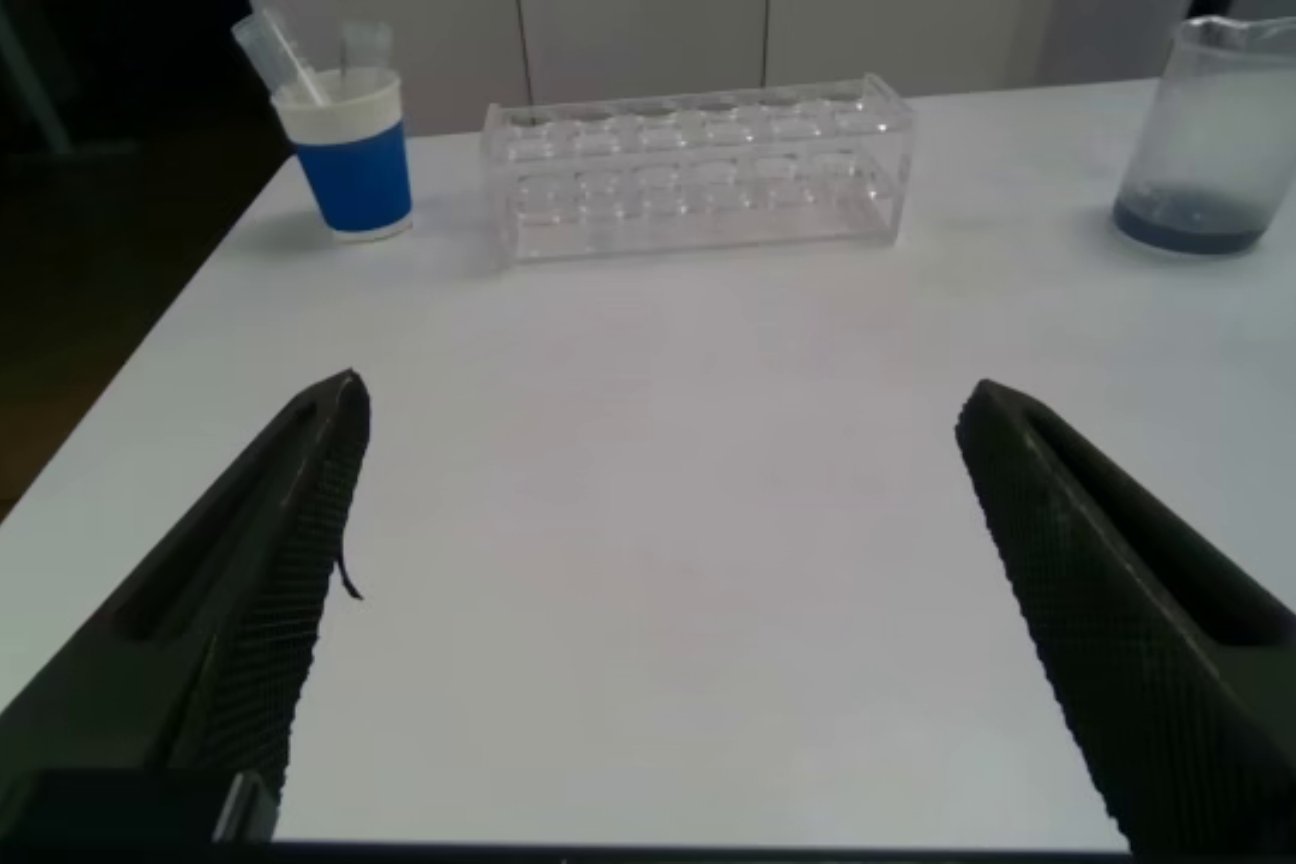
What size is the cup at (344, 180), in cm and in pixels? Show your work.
Actual span ≈ 11.0 cm
Endpoints: (334, 70), (350, 242)
Span in the image = sqrt((350 - 334)^2 + (242 - 70)^2) = 173 px
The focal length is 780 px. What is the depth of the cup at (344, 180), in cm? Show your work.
Distance from the camera = focal length * actual span / span in the image = 780 * 11.0 / 173 = 49.6 cm
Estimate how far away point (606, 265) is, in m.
0.462
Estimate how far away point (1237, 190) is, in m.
0.394
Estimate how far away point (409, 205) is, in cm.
51.5
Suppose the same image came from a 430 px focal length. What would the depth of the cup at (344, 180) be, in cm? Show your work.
Distance from the camera = focal length * actual span / span in the image = 430 * 11.0 / 173 = 27.3 cm
